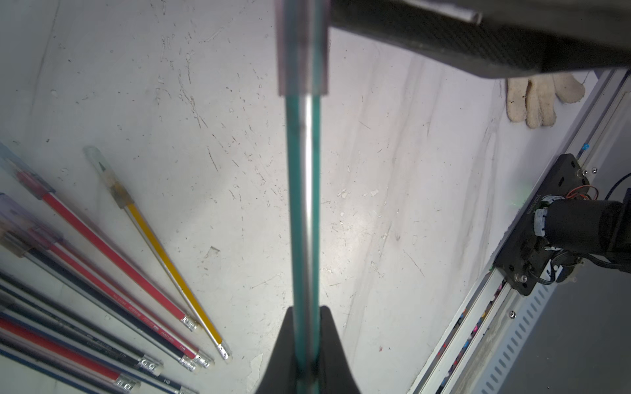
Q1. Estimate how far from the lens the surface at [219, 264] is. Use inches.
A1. The surface at [219, 264] sits about 7.9 inches away.

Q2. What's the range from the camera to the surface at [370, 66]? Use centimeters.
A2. I'd estimate 23.9 centimeters.

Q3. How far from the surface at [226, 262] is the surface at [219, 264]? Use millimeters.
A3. approx 6 millimeters

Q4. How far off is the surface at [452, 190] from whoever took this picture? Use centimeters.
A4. Roughly 27.4 centimeters.

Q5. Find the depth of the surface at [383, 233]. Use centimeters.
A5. It's 24.7 centimeters away.

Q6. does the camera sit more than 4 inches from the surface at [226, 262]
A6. yes

